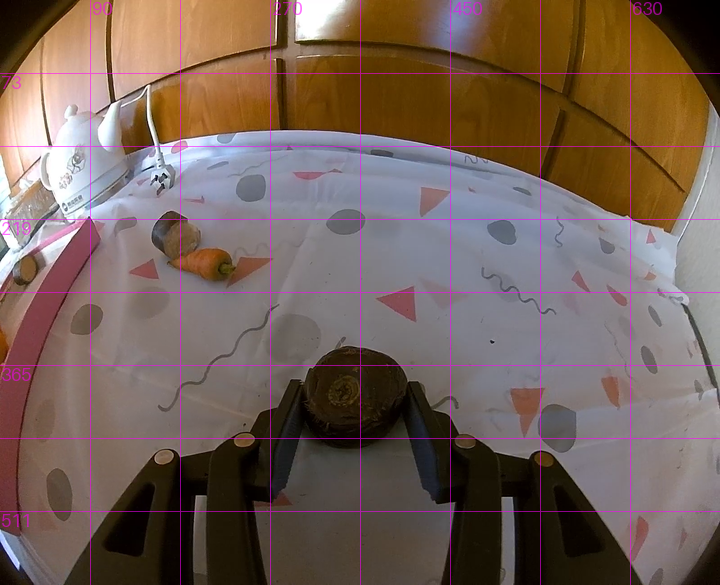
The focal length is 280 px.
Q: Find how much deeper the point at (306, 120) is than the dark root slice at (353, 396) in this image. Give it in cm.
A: approx. 20.8 cm
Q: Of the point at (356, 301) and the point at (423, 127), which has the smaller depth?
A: the point at (356, 301)
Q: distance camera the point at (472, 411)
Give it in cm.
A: approx. 11.9 cm
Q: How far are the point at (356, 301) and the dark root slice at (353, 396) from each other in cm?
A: approx. 7.0 cm
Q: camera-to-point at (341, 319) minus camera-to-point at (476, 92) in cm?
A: approx. -8.9 cm
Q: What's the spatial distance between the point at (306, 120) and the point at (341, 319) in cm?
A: approx. 31.9 cm
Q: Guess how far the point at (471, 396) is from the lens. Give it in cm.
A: approx. 12.5 cm
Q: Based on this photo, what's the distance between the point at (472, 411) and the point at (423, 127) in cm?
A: approx. 34.5 cm
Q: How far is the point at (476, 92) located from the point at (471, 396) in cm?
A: approx. 35.8 cm
